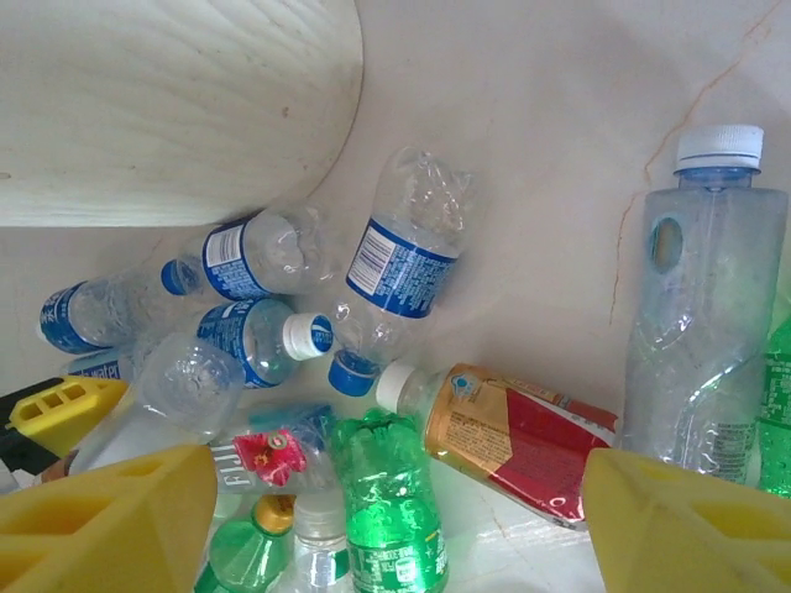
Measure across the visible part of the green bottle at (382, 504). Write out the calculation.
Physical size ~ 5.4 cm
Endpoints: (346, 511), (433, 496)
Apparent size = sqrt((433 - 346)**2 + (511 - 496)**2) = 88 px
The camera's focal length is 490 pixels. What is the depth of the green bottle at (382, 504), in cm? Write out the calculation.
Depth = focal length * physical size / apparent size = 490 * 5.4 / 88 = 30.1 cm
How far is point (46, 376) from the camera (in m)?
0.55
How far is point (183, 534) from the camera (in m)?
0.08
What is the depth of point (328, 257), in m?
0.32
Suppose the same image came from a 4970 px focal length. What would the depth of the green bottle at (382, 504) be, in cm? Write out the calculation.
Depth = focal length * physical size / apparent size = 4970 * 5.4 / 88 = 305.0 cm
